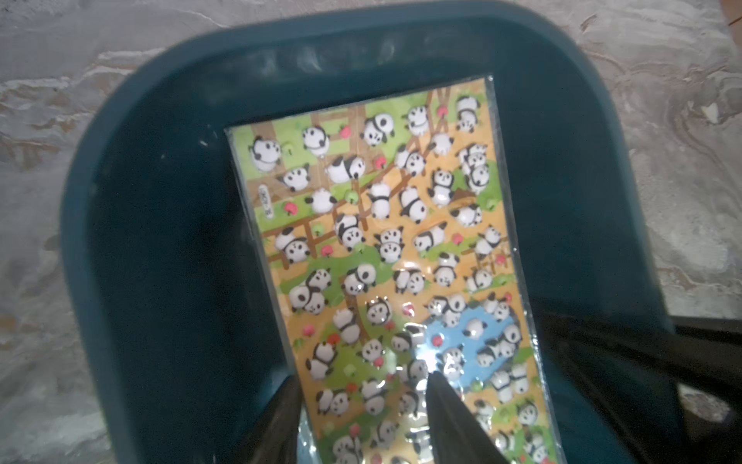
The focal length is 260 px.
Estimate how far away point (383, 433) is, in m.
0.095
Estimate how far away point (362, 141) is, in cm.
9.1
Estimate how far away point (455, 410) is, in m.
0.073
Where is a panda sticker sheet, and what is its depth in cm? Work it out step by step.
Location: (380, 216)
Endpoints: (279, 317), (519, 270)
Apparent span = sqrt((519 - 279)^2 + (317 - 270)^2) = 245 px
True span ≈ 9.2 cm
Distance = focal length * true span / apparent span = 260 * 9.2 / 245 = 9.8 cm
